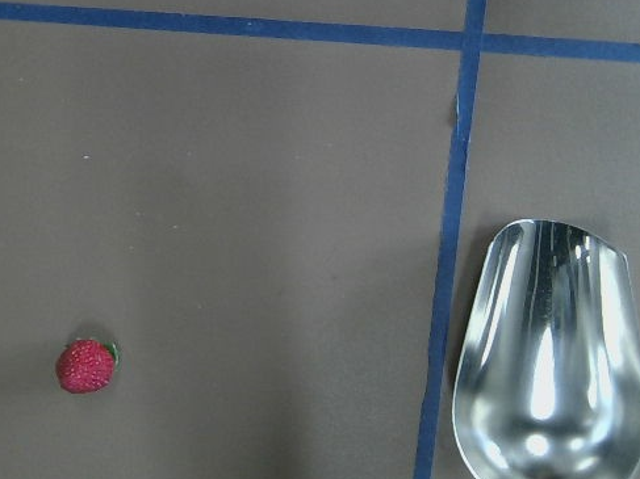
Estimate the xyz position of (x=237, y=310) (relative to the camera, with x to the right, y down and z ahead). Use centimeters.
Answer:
(-4.9, 4.2, 35.8)

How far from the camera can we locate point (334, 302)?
1.167ft

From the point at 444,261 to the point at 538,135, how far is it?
0.282ft

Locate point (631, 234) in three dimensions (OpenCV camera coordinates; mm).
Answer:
(171, -3, 346)

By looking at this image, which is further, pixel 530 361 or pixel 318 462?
pixel 318 462

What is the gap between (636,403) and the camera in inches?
13.15

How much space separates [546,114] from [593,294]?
3.95 inches

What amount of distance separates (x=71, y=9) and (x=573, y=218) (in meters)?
0.307

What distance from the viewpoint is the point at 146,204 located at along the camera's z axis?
13.81 inches

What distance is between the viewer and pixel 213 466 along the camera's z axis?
0.372 meters

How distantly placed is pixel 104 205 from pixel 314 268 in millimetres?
129

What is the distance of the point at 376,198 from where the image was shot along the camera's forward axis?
13.65 inches

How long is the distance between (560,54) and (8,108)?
1.032 ft

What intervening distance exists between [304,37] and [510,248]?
0.163 metres

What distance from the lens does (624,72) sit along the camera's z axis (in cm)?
33.4

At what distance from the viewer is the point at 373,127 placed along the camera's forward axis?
34.1 cm

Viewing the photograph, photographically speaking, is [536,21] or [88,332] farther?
[88,332]

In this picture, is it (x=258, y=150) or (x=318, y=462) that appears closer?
(x=258, y=150)

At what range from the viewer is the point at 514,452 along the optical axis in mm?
342

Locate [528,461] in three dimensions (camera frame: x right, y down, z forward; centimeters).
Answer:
(11.2, 11.9, 34.0)

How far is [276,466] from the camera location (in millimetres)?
371
